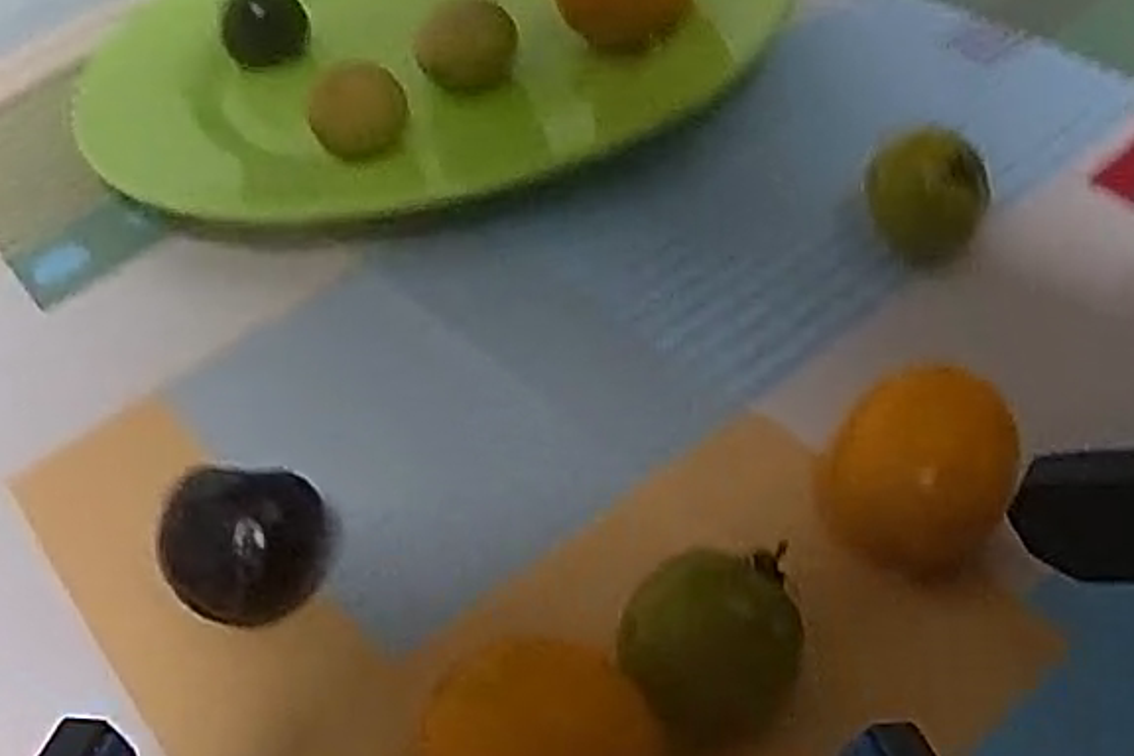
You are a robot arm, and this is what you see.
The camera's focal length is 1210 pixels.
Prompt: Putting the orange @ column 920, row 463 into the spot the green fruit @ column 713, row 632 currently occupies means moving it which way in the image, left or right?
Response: left

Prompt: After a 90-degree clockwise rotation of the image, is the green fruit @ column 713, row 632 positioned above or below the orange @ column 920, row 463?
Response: above

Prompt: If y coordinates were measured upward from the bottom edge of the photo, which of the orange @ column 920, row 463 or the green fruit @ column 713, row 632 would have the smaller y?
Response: the green fruit

